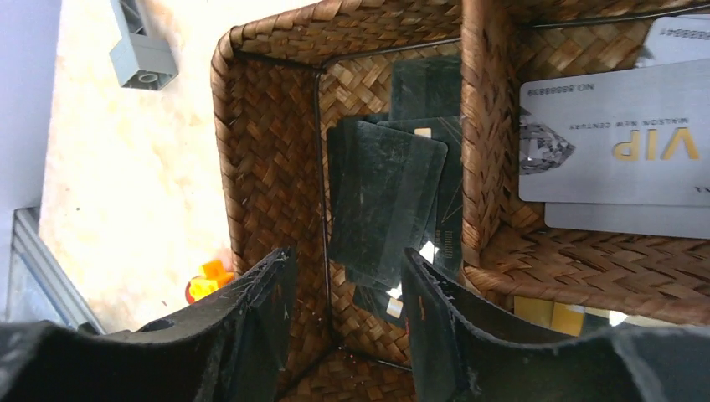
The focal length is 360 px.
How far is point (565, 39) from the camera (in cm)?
15.4
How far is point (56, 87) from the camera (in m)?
0.395
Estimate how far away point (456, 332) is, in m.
0.068
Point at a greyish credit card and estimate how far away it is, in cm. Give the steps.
Position in the image: (614, 138)
Edge pixels: (614, 72), (614, 203)
Apparent size = 203 − 72 = 131 px
True size ≈ 5.4 cm
Distance from the camera = focal length × true size / apparent size = 360 × 5.4 / 131 = 14.8 cm
